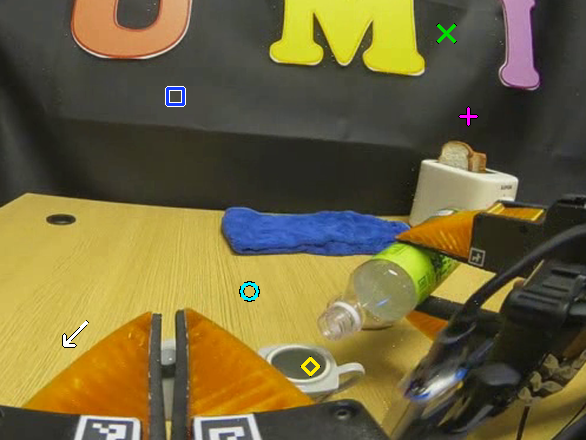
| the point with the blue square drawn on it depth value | 26.9 inches |
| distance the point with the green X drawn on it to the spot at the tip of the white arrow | 36.6 inches |
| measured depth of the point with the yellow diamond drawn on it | 9.8 inches |
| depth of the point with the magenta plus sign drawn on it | 30.5 inches |
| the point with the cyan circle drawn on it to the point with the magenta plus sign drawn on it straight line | 26.0 inches |
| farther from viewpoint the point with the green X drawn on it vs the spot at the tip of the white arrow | the point with the green X drawn on it |
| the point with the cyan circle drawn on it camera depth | 18.1 inches |
